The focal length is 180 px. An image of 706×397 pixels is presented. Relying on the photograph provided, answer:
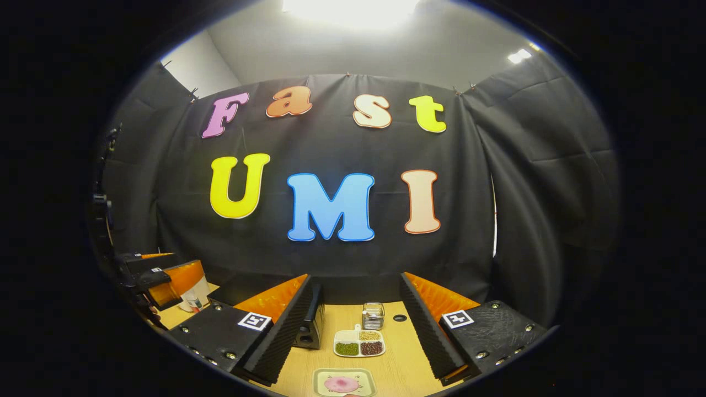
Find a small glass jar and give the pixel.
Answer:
[373,315]

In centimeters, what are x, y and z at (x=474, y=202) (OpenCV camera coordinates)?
(55.9, -0.4, 69.0)

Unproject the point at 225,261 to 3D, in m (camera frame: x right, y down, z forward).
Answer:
(-0.587, 0.301, 0.601)

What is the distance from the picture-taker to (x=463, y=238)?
0.685 metres

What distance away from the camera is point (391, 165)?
2.251ft

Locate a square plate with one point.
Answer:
(343, 384)

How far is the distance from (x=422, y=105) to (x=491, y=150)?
0.438m

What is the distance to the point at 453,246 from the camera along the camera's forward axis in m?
0.697

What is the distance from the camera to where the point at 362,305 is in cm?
66.8

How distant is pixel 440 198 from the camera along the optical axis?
27.55 inches

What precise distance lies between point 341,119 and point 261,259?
747 millimetres

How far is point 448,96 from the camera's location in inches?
29.69

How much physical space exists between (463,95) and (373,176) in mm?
871

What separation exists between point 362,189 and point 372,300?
555mm

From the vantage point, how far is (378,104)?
706 mm

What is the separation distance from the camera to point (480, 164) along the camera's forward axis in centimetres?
69.7
